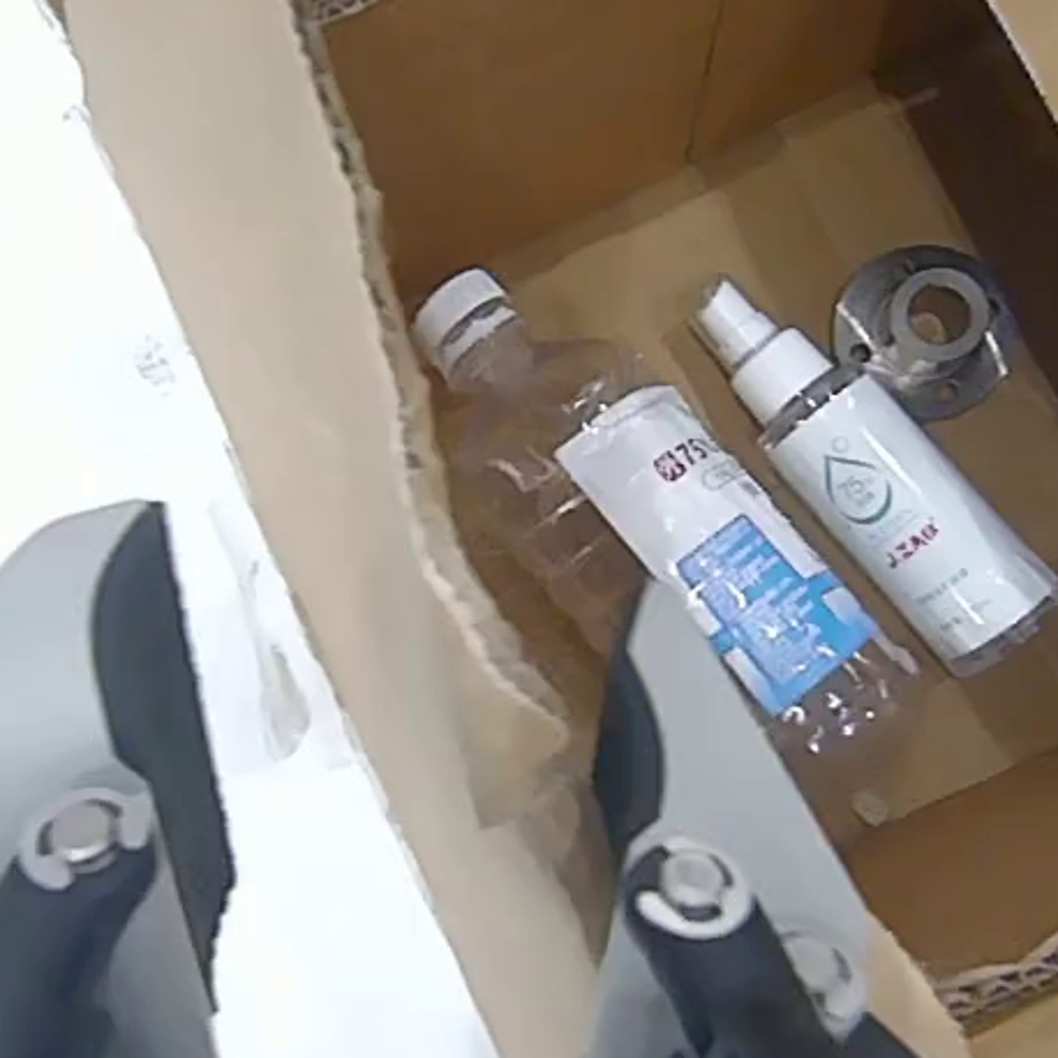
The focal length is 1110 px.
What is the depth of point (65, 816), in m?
0.094
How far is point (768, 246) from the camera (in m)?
0.365
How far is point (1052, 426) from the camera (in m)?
0.346
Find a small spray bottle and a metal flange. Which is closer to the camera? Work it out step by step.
Small spray bottle: pixel (874, 477), depth ~ 31.1 cm
Metal flange: pixel (922, 317), depth ~ 35.1 cm
Comparison: 31.1 < 35.1
Closer: small spray bottle
